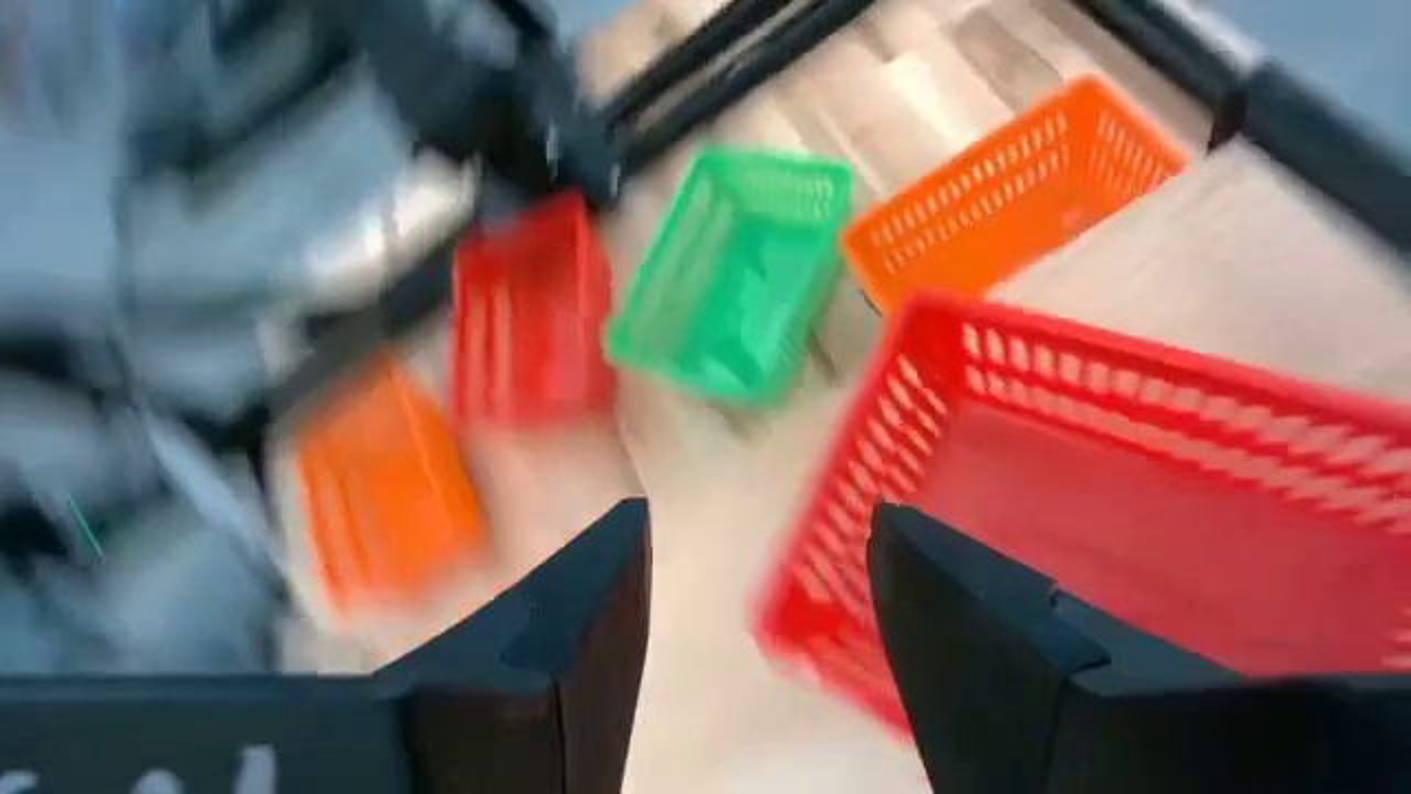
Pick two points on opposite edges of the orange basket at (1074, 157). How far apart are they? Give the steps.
Real span: about 16.1 cm
Edge pixels: (864, 290), (1139, 119)
Span in the image = sqrt((1139 - 864)^2 + (290 - 119)^2) = 324 px
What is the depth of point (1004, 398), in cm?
23.8
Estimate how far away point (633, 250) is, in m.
0.537
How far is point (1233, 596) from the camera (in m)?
0.200
